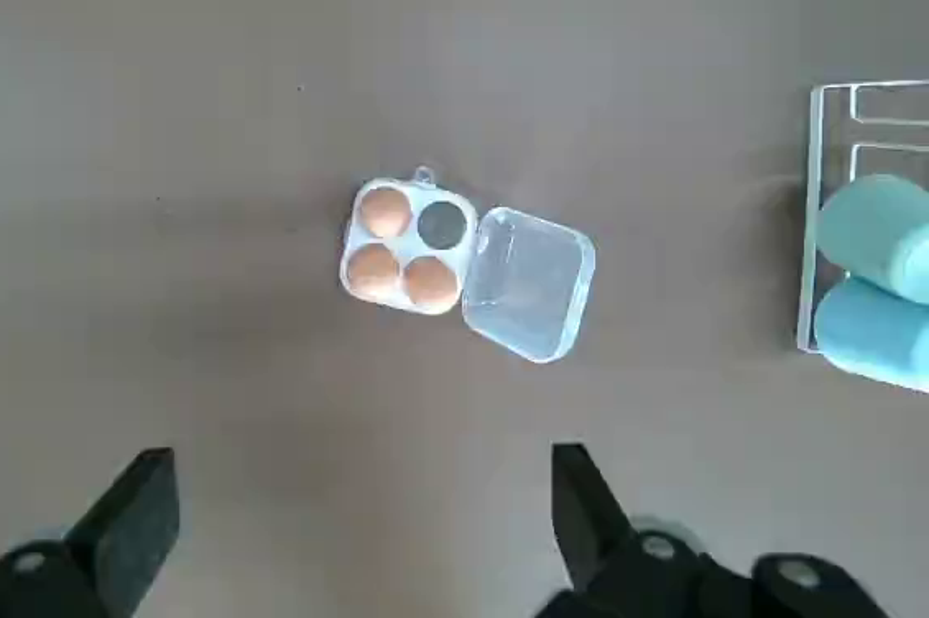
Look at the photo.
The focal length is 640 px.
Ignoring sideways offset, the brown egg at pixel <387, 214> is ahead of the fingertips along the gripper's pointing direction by 349 mm.
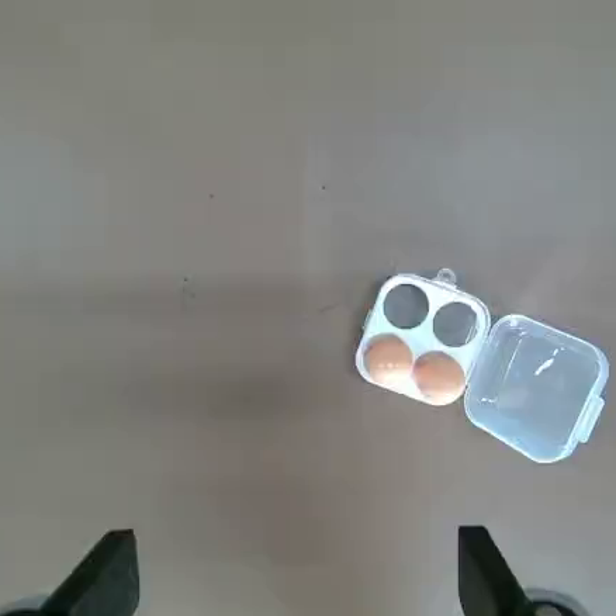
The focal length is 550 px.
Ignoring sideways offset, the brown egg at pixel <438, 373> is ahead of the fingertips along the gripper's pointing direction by 301 mm.
